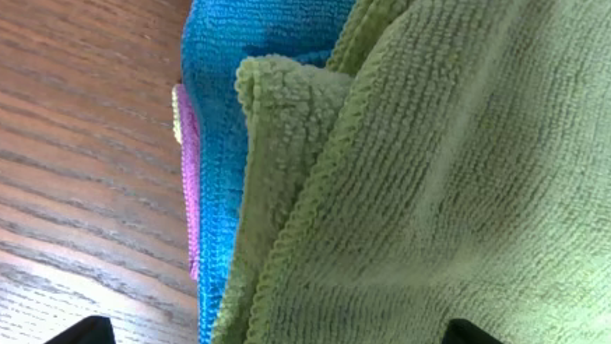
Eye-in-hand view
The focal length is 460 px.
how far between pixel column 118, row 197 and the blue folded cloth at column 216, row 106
Roughly 9.9cm.
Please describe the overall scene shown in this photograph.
Several soft, textured cloths lie in a loose stack on a brown surface with a wood grain. A green cloth covers most of the view, with a blue cloth and a sliver of purple or pink fabric visible beneath it. Dark tips, probably parts of a gripper, appear at the bottom edge.
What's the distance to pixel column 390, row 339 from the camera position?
Roughly 12.2cm.
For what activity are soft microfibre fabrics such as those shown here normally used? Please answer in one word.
Cleaning
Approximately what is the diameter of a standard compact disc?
A standard compact disc is approximately 12 centimetres in diameter.
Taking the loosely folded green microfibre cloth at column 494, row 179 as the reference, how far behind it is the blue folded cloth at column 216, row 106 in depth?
Roughly 2.4cm.
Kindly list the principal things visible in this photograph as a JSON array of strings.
["green cloth", "blue cloth", "purple or pink cloth", "brown wood-grain surface", "dark gripper tips"]
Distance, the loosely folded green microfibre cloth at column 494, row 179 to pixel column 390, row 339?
Roughly 4.9cm.
